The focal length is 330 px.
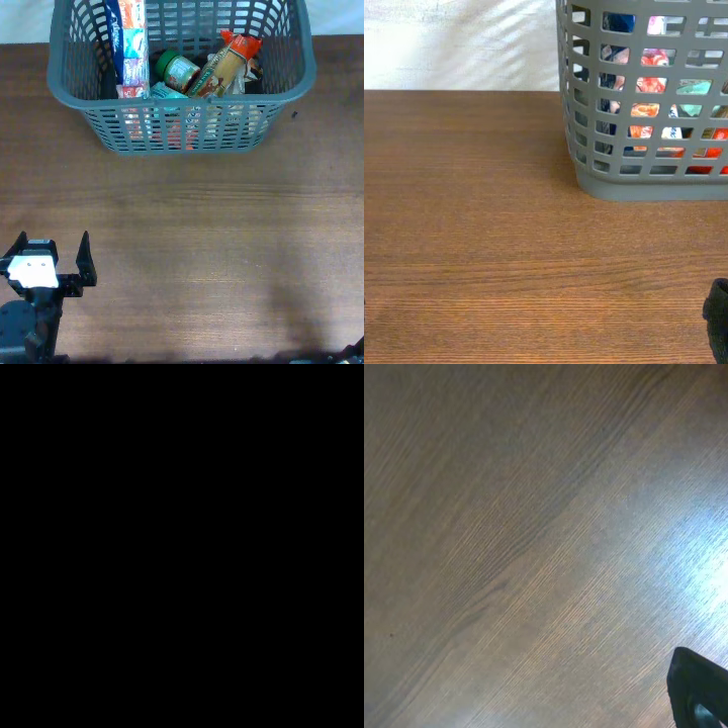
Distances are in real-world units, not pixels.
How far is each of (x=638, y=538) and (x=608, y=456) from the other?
92mm

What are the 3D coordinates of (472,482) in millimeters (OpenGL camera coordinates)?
(-80, 68, -348)

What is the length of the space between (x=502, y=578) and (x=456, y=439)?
16.0 cm

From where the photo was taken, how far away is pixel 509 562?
0.362 m

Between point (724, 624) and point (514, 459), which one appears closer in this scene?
point (514, 459)

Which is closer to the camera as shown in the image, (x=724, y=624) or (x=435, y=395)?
(x=435, y=395)

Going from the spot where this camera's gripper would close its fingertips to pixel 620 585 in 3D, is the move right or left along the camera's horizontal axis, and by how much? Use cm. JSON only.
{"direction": "right", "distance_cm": 9.3}

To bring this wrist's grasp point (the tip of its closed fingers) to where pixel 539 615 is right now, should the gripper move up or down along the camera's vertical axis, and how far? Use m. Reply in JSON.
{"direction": "down", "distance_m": 0.043}

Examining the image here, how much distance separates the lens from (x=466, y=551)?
14.11 inches

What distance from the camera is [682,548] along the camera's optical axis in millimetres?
369

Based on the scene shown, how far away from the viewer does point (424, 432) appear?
1.107ft

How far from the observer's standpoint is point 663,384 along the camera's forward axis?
343 millimetres

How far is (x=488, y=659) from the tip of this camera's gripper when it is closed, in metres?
0.306

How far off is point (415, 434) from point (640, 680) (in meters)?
0.373

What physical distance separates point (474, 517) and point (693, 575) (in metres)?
0.243

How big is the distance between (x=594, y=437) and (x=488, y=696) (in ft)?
1.045

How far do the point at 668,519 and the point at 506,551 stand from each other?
17.5 centimetres

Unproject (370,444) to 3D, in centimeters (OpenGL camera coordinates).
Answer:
(-19.2, 11.2, -33.6)

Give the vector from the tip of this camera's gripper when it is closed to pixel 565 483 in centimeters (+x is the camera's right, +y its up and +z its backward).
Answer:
(3.3, 10.0, -25.9)

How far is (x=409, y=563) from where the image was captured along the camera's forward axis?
1.173 ft

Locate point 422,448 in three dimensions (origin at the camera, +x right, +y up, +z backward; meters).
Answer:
(-0.134, 0.106, -0.340)

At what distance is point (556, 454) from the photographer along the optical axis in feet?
1.141

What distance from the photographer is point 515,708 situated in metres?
0.389

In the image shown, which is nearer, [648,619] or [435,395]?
[435,395]

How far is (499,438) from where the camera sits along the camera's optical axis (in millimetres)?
343
